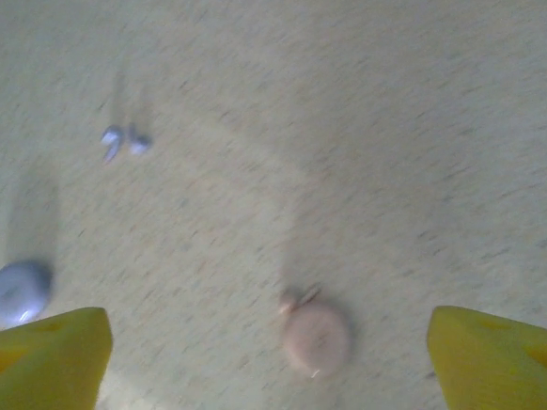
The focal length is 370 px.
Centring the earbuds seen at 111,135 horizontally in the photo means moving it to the right.
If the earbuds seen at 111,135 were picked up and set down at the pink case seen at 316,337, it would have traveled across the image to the right.
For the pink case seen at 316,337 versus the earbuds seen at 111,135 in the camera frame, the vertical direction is down.
